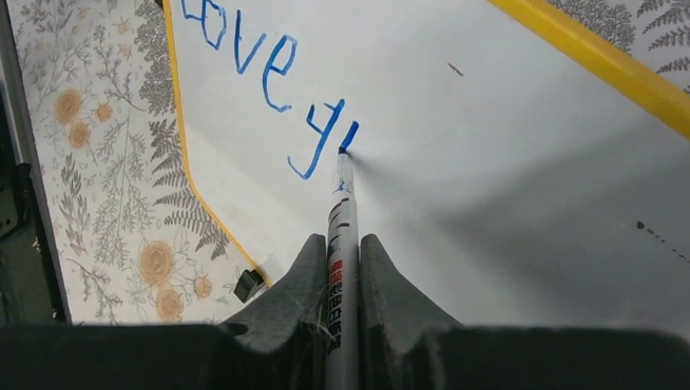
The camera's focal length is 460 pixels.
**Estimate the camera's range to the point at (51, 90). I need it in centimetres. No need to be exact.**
It's about 50 cm away.

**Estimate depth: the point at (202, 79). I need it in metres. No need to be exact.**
0.26 m or so.

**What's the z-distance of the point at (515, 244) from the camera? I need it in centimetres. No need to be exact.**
15 cm, roughly.

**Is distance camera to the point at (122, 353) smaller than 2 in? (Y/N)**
Y

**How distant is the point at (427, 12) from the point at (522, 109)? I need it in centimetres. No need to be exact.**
Straight line: 4 cm.

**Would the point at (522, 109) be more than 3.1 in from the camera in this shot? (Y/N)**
Y

